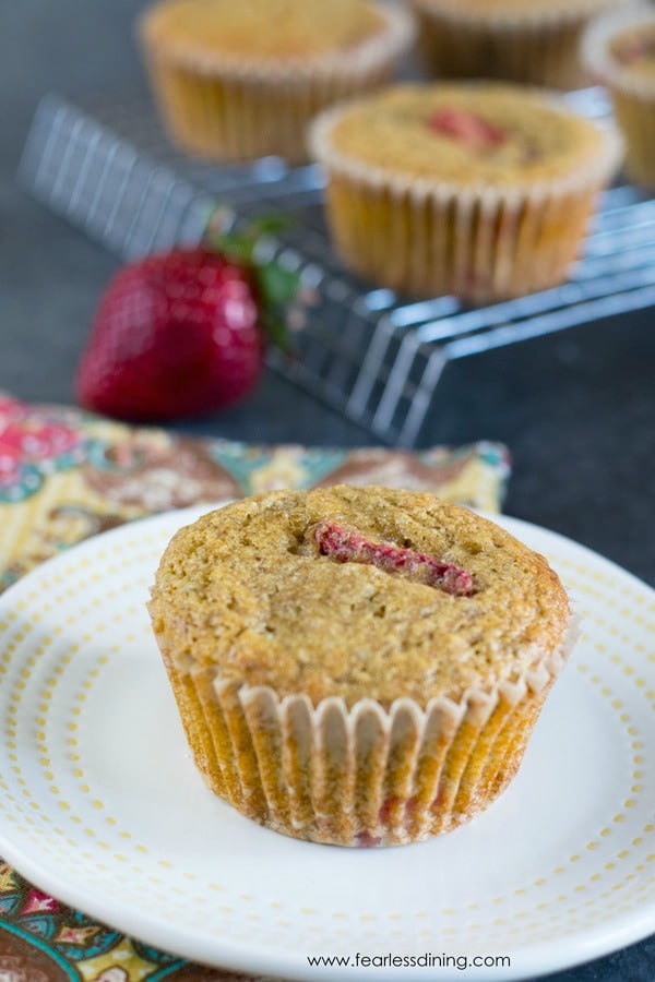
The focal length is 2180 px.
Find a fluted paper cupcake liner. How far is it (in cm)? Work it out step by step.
Pixel: (358, 755)
Edge pixels: (194, 755), (522, 752)
Apparent size = √((522 - 194)² + (755 - 752)²) = 328 px
Actual size ≈ 5.0 cm
Depth = focal length · actual size / apparent size = 2180 · 5.0 / 328 = 33.2 cm
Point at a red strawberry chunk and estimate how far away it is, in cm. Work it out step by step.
Pixel: (391, 559)
Edge pixels: (314, 534), (473, 587)
Apparent size = √((473 - 314)² + (587 - 534)²) = 168 px
Actual size ≈ 2.6 cm
Depth = focal length · actual size / apparent size = 2180 · 2.6 / 168 = 33.7 cm
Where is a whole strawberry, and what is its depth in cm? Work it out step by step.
Pixel: (178, 336)
Edge pixels: (80, 399), (283, 271)
Apparent size = √((283 - 80)² + (399 - 271)²) = 240 px
Actual size ≈ 5.6 cm
Depth = focal length · actual size / apparent size = 2180 · 5.6 / 240 = 50.9 cm
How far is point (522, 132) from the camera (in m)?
0.561
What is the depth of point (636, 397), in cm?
54.2
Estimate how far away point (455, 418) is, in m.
0.528
